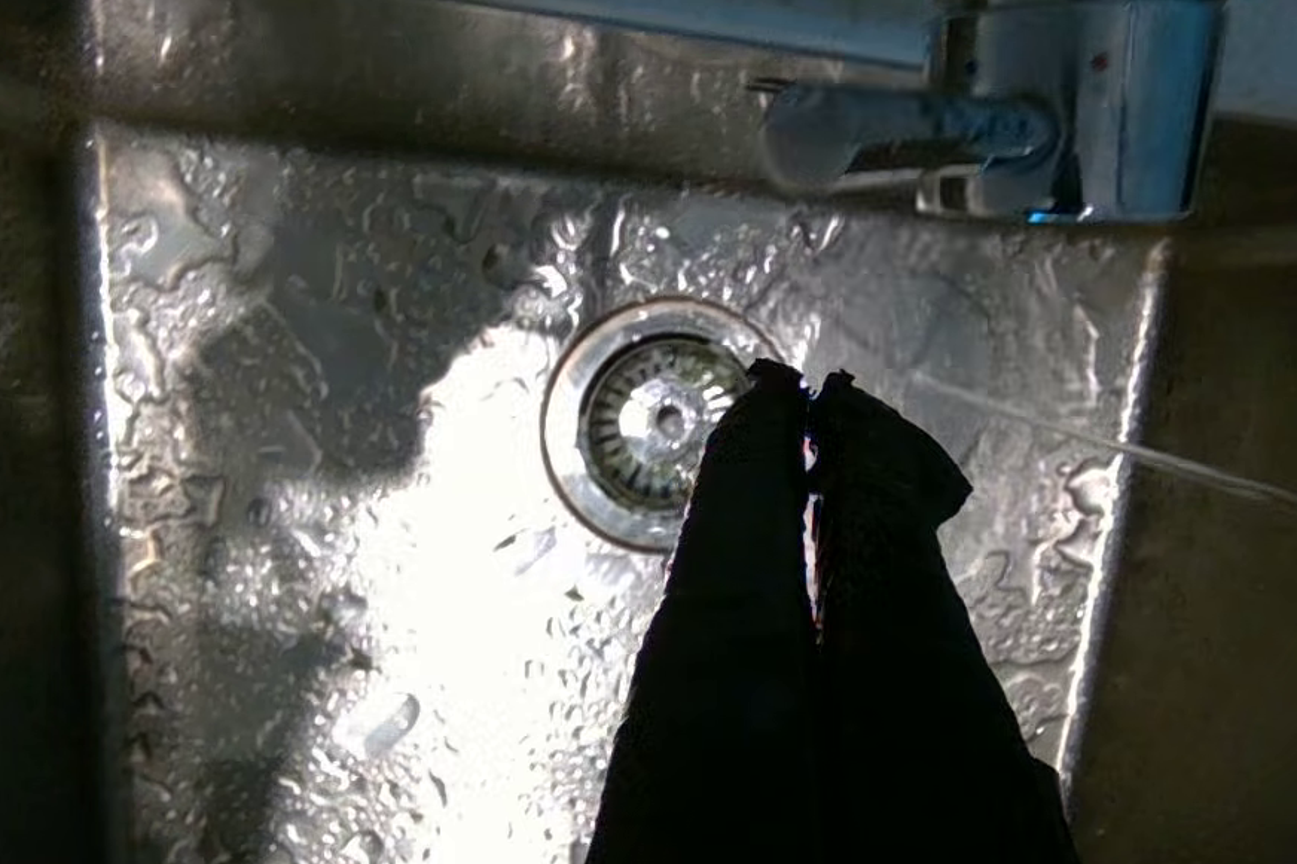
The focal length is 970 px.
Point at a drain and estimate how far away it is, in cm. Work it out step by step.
Pixel: (652, 381)
Edges: (582, 520), (696, 303)
Apparent size = sqrt((696 - 582)^2 + (520 - 303)^2) = 245 px
True size ≈ 11.3 cm
Distance from the camera = focal length * true size / apparent size = 970 * 11.3 / 245 = 44.7 cm
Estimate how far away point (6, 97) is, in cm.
31.2
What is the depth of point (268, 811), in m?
0.441
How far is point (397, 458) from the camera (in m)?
0.420
